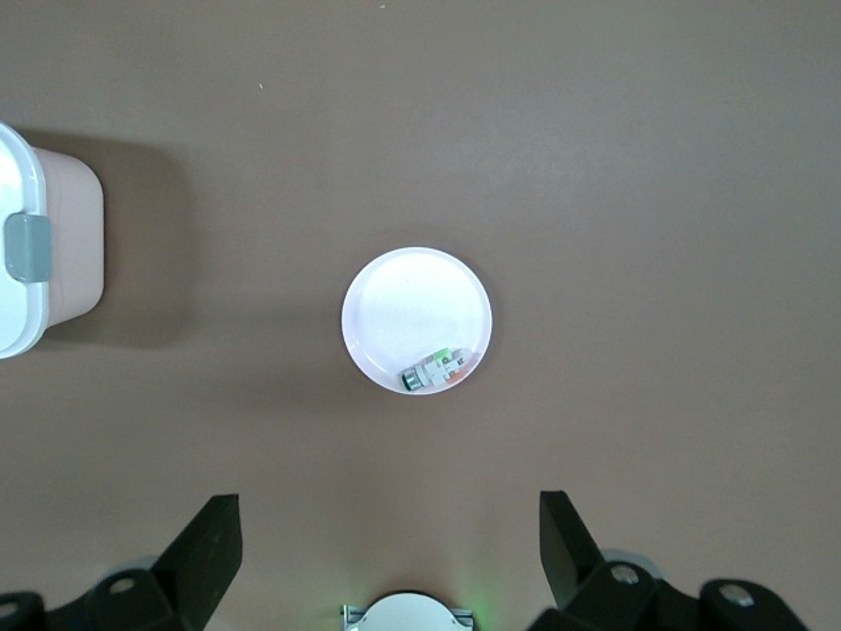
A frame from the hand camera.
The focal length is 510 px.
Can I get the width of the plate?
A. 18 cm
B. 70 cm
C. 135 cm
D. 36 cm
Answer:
A. 18 cm
